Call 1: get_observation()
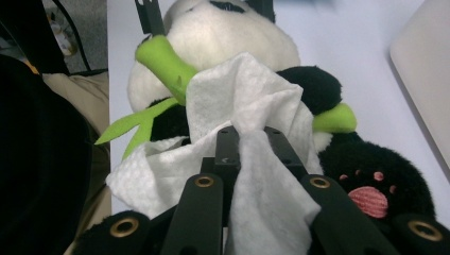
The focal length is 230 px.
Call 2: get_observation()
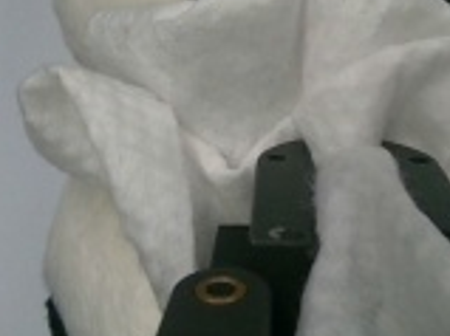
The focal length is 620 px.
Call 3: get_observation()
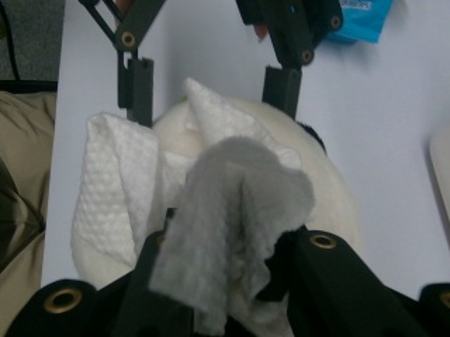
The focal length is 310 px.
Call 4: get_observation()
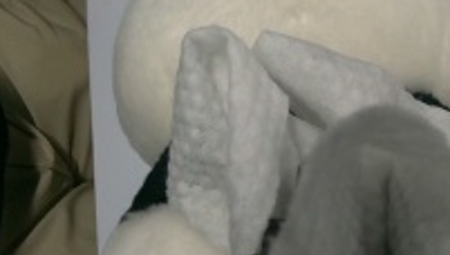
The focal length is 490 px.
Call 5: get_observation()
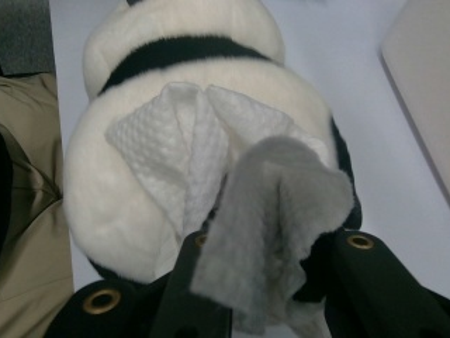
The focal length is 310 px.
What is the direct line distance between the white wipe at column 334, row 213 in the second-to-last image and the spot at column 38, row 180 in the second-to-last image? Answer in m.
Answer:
0.336 metres.
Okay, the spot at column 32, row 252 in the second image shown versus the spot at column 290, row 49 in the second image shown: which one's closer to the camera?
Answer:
The spot at column 290, row 49 in the second image shown.
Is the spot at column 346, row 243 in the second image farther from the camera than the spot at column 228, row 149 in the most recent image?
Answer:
No.
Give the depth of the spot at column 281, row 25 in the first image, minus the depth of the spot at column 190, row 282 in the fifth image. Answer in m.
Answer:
0.242 metres.
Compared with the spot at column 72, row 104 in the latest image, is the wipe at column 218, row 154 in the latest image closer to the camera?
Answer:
Yes.
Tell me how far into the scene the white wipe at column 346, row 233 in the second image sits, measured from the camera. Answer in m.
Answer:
0.081 metres.
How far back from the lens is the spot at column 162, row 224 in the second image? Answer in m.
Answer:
0.102 metres.
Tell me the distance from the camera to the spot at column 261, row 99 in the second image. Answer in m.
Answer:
0.125 metres.
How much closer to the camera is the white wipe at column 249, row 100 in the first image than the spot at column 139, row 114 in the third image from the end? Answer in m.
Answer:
0.021 metres.
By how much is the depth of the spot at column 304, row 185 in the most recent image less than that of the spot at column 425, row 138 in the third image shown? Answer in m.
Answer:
0.234 metres.
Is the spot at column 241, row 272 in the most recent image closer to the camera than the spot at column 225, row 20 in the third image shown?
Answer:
Yes.
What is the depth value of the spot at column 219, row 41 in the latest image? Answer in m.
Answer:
0.168 metres.
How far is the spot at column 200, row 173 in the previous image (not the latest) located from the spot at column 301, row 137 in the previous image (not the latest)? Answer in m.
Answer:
0.023 metres.
